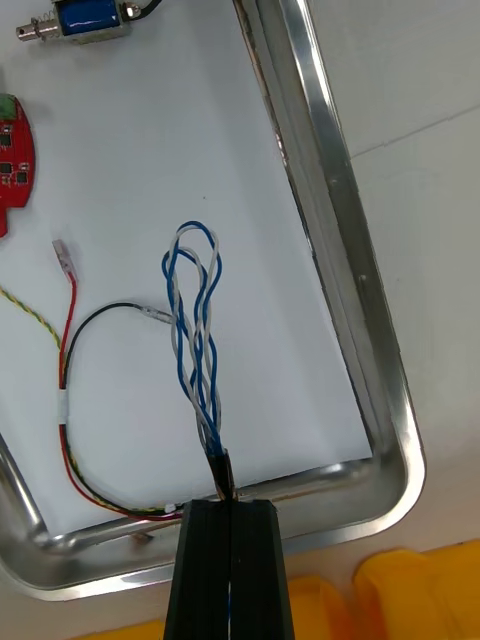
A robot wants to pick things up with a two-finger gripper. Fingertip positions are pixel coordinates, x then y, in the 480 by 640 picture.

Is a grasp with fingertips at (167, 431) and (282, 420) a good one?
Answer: Yes

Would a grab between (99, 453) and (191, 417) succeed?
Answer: No

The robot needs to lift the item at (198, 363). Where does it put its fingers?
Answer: [[190, 455], [274, 434]]

